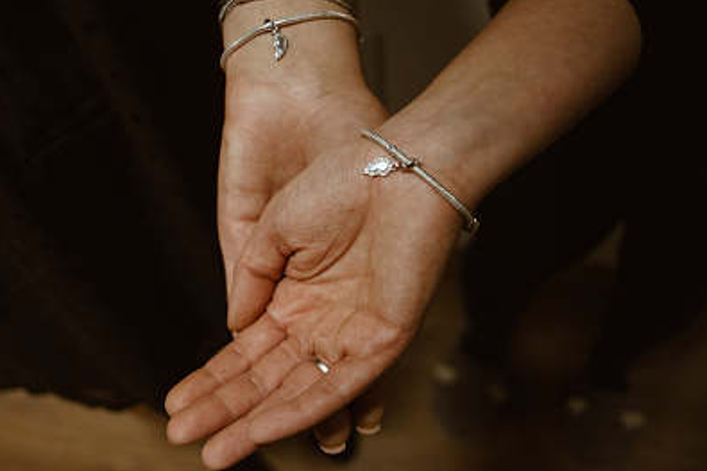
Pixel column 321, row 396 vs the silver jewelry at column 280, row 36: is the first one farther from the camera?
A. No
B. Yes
A
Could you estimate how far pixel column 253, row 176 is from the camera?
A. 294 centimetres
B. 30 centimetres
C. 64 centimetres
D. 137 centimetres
B
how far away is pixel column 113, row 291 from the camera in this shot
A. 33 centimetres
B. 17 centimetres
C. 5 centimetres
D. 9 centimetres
A
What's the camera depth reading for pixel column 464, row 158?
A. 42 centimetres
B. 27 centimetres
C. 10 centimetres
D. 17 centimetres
B
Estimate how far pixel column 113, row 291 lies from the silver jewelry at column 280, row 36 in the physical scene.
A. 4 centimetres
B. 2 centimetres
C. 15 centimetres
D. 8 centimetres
C
